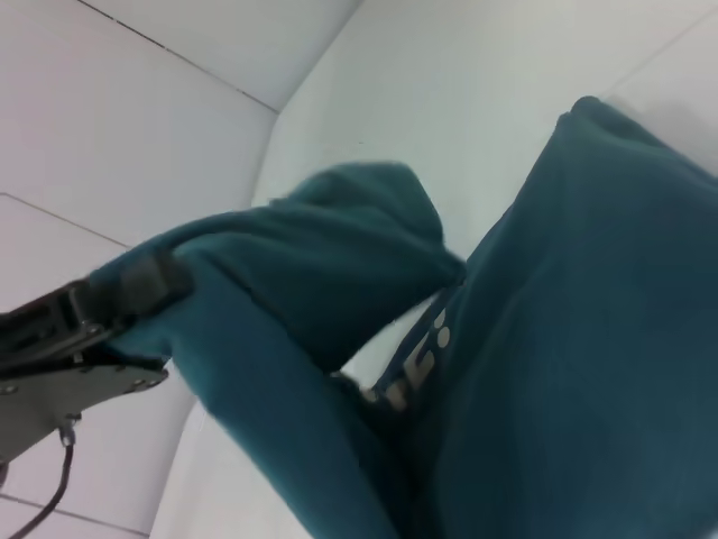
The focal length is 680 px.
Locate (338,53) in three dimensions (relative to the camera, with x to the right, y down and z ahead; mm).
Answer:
(-45, -351, 1096)

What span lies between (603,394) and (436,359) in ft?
0.446

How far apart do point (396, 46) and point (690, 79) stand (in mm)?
529

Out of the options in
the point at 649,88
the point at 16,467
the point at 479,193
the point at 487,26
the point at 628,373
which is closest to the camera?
the point at 628,373

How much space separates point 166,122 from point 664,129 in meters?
0.964

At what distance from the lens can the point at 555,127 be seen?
0.431 metres

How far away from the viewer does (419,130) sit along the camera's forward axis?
0.657 m

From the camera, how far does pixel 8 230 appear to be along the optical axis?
96.7 cm

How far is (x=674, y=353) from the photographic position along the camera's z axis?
28.9 centimetres

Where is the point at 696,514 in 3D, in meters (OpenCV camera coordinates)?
(0.124, 0.091, 0.257)

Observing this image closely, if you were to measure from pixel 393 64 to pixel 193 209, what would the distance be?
0.471 meters

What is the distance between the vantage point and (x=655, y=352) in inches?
11.69

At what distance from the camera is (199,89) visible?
1.221 metres

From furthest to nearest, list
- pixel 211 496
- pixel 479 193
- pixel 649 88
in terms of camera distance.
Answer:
1. pixel 211 496
2. pixel 479 193
3. pixel 649 88

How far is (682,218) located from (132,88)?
1.036 metres

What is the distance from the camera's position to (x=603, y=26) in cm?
44.8

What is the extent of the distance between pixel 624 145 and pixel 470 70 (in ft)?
0.904

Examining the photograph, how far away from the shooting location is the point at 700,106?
0.340 metres

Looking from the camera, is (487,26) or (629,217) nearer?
(629,217)

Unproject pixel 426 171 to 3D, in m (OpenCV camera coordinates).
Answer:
(0.054, -0.089, 0.598)

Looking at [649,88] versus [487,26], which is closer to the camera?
[649,88]

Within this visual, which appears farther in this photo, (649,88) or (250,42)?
(250,42)

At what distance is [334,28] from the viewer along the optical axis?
1.137 meters
